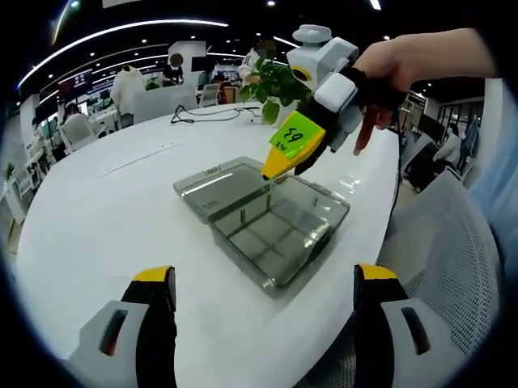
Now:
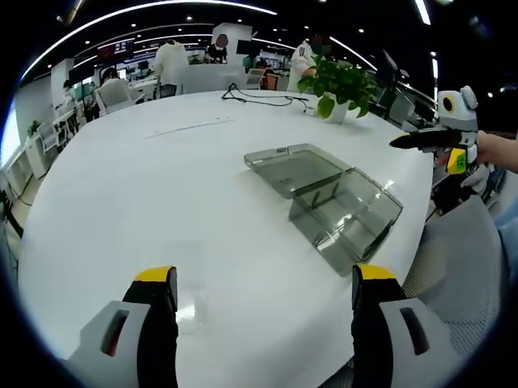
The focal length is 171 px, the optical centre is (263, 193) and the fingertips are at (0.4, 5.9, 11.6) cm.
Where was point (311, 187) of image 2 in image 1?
[231, 208]
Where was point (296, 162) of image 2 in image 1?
[226, 180]
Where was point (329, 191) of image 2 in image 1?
[260, 205]
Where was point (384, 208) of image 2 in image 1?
[327, 211]
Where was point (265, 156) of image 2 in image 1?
[194, 181]
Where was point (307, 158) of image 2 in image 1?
[240, 173]
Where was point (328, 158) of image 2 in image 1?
[261, 168]
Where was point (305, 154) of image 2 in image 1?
[239, 169]
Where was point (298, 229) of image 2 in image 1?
[224, 254]
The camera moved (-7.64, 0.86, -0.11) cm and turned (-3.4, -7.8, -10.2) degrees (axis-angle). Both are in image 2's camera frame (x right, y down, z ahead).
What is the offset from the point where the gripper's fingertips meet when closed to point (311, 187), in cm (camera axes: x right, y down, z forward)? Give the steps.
Same point in image 1: (231, 208)
Lens distortion: small
Without the rotation = (231, 208) rotated by (3.4, 7.8, 10.2) degrees = (253, 194)
Shift in x = 253 - 311 = -58 px
Pixels from centre = 253 - 263 = -10 px
Depth = (focal length * move right - pixels from centre * move ahead) / shift = (171 * (-7.64) - (-10) * (-0.11)) / (-58) = (-1306.44 - 1.1) / (-58) = -1307.54 / (-58) = 22.5 cm
Right of the camera ≈ 6.5 cm
Down from the camera ≈ -0.7 cm
Offset = (right, down, depth) - fingertips = (6.5, -0.7, 22.5) - (0.4, 5.9, 11.6) = (6.1, -6.6, 10.9) cm
Would the fingertips close on that exact spot? no
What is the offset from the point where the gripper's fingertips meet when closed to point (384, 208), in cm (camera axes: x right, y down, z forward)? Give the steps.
Same point in image 1: (327, 211)
Lens distortion: too large to triangulate
Depth by eye ≈ 23.6 cm
Right of the camera ≈ 20.5 cm
Down from the camera ≈ 2.5 cm
Offset = (right, down, depth) - fingertips = (20.5, 2.5, 23.6) - (0.4, 5.9, 11.6) = (20.1, -3.4, 12.0) cm
Would the fingertips close on that exact spot? no
